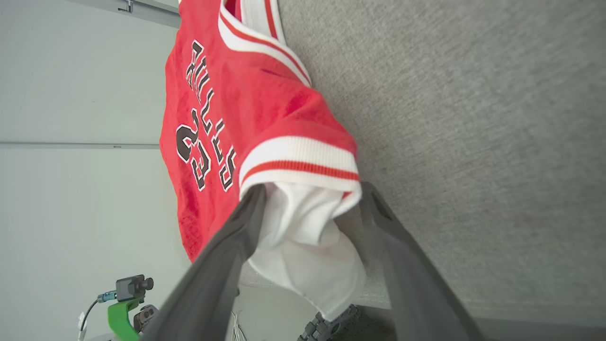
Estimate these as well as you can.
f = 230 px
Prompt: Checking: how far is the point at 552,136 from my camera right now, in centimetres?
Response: around 6.5 centimetres

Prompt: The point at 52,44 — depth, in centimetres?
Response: around 64.8 centimetres

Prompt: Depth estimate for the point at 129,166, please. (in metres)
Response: around 1.261 metres

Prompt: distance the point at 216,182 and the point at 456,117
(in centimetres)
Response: around 22.2 centimetres

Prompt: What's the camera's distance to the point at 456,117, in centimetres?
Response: around 8.2 centimetres

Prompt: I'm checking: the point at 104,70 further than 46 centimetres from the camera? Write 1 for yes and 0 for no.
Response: 1

